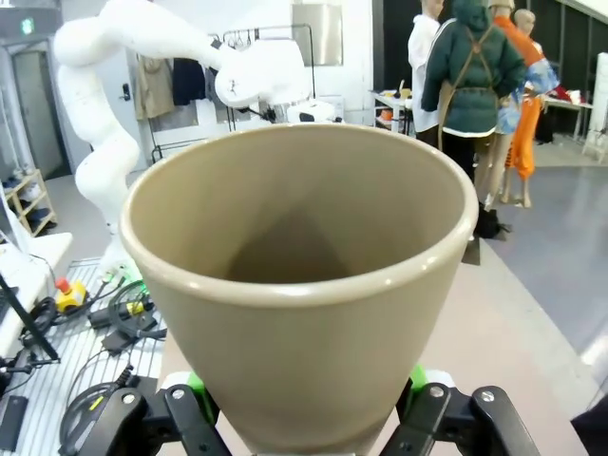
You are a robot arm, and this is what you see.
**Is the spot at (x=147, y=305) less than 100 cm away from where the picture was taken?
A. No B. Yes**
B. Yes

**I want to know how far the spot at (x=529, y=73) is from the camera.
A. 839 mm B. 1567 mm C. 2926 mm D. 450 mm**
B. 1567 mm

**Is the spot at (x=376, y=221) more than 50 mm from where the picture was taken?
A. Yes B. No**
A. Yes

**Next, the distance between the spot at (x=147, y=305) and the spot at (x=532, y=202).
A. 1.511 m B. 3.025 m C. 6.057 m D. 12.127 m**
B. 3.025 m

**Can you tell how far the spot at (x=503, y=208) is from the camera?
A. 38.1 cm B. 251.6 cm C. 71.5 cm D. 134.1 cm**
B. 251.6 cm

